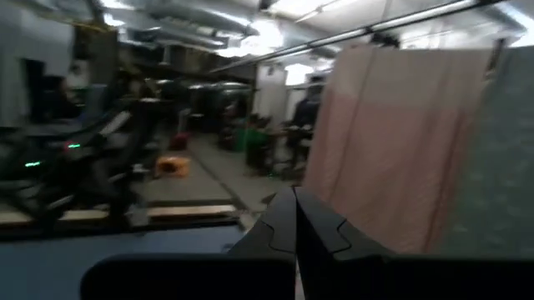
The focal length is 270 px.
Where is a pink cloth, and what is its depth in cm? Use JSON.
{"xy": [400, 142], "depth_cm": 162.3}
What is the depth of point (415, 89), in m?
1.579
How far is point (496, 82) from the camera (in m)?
1.381
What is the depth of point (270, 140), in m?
5.061
